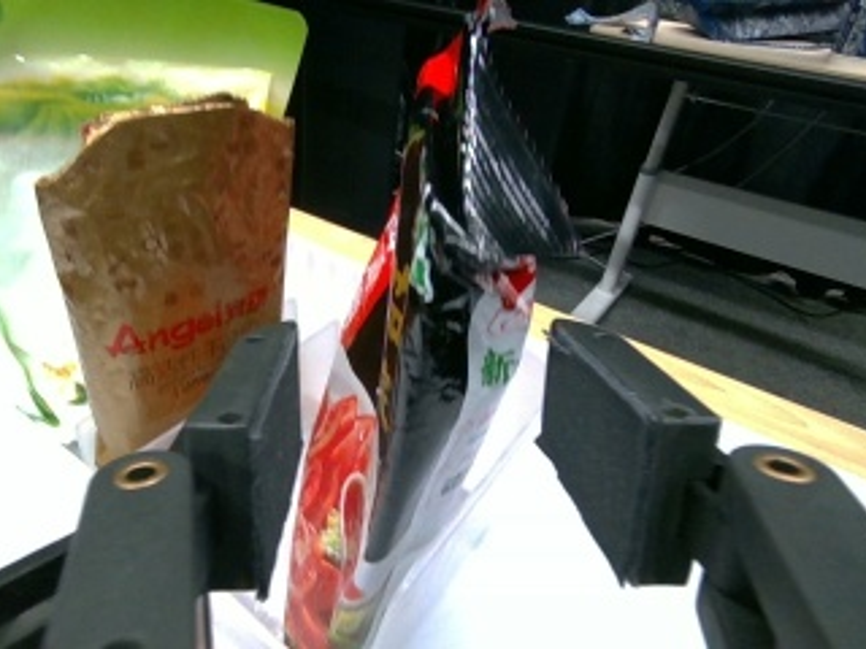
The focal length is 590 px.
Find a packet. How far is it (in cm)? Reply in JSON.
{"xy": [163, 206], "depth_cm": 18.7}
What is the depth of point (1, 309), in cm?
25.9
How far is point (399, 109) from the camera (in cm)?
152.1
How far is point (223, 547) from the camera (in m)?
0.07
